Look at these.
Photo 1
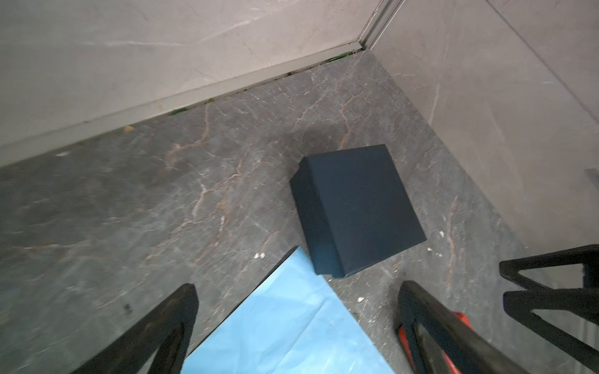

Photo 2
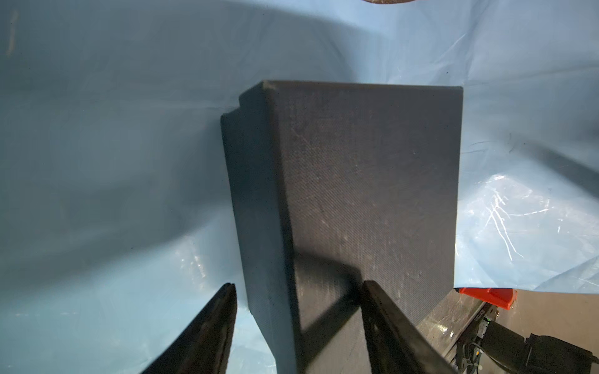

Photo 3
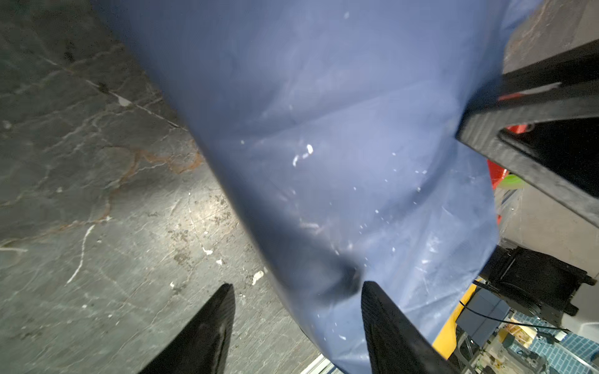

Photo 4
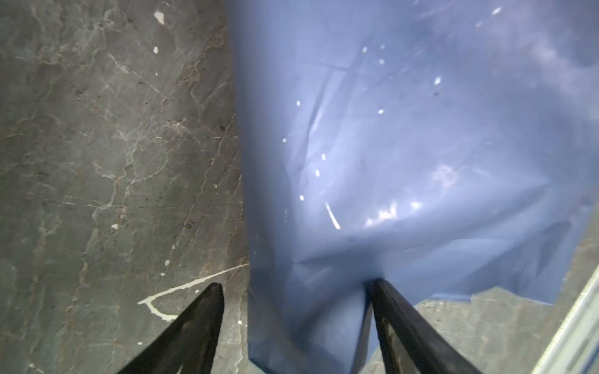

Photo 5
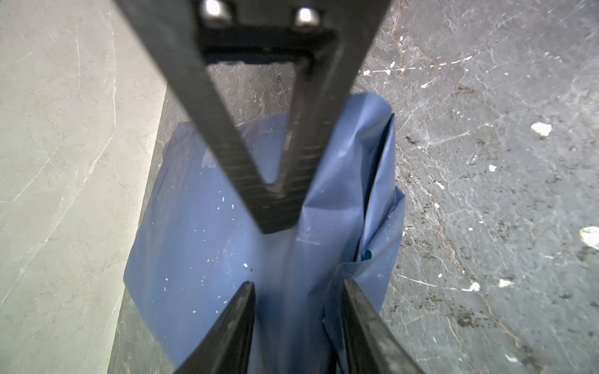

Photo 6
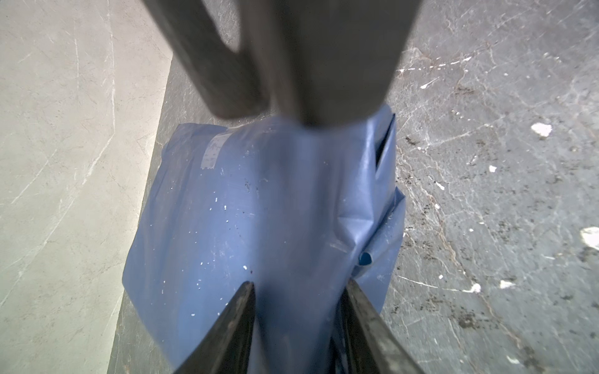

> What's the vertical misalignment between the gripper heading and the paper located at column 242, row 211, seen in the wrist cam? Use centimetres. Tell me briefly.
2.5 cm up in the tool frame.
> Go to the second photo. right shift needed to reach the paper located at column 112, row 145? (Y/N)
N
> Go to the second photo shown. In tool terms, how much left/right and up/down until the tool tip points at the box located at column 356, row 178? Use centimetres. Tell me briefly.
About 2.3 cm to the right and 5.0 cm up.
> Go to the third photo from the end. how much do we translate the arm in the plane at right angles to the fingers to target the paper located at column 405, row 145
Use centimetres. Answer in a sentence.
That's 3.0 cm to the right and 6.9 cm up.
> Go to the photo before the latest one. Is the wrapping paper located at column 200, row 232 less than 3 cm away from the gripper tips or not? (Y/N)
N
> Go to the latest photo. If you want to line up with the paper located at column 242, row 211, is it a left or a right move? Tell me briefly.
The paper located at column 242, row 211? left.
